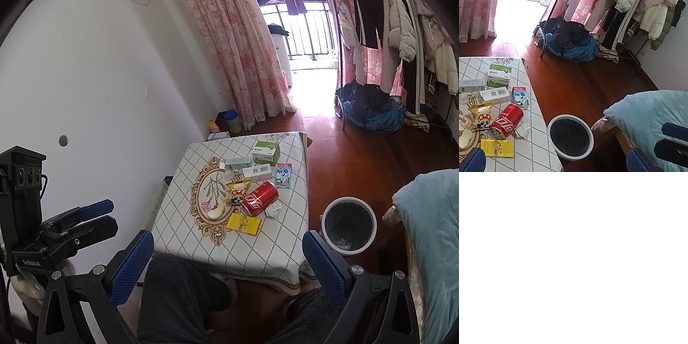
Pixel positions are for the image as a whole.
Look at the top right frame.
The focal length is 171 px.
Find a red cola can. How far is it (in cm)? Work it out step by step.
Position in the image: (507, 122)
Edges: (499, 114), (515, 128)
Size in the image = √((515 − 499)² + (128 − 114)²) = 21 px
True size ≈ 6.3 cm
Depth = focal length × true size ÷ size in the image = 171 × 6.3 ÷ 21 = 51.3 cm
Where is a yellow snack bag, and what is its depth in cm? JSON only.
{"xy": [482, 117], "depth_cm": 48.2}
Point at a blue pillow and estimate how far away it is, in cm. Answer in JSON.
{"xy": [660, 121], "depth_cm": 69.0}
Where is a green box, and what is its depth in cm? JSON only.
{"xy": [498, 75], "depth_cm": 59.2}
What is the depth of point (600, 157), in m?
1.108
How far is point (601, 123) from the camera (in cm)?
90.6
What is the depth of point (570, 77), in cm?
155.9
